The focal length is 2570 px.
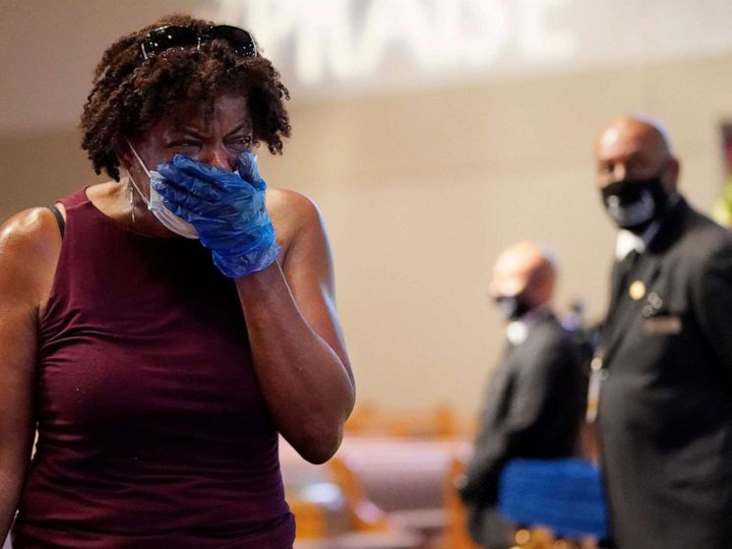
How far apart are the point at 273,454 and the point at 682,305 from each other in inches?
117

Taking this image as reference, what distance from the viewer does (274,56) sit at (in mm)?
18900

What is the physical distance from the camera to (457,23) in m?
18.4

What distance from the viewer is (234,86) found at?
2881mm

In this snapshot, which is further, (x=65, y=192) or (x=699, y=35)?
(x=65, y=192)

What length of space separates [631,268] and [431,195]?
511 inches

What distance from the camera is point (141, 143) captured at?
2933 mm

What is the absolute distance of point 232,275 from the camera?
282 centimetres

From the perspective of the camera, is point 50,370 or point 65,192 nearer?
point 50,370

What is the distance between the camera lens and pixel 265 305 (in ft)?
9.20

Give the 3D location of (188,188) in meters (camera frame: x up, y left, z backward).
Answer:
(0.09, 0.19, -2.69)

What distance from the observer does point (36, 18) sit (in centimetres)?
1974

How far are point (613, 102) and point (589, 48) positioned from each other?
1.35 feet

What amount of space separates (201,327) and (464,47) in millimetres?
15851

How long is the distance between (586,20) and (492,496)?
959 centimetres

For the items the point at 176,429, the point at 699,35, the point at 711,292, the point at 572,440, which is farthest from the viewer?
the point at 699,35

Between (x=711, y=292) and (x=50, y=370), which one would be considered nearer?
(x=50, y=370)

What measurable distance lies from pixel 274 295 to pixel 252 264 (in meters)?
0.05

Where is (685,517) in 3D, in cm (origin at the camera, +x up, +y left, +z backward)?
(-55, -72, -581)

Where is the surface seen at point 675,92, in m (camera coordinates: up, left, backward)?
(1.24, -2.12, -17.62)

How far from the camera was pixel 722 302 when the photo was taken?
5.64 metres

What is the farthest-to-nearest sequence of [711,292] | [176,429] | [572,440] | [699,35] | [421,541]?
[699,35] → [421,541] → [572,440] → [711,292] → [176,429]

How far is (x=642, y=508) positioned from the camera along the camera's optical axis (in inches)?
234
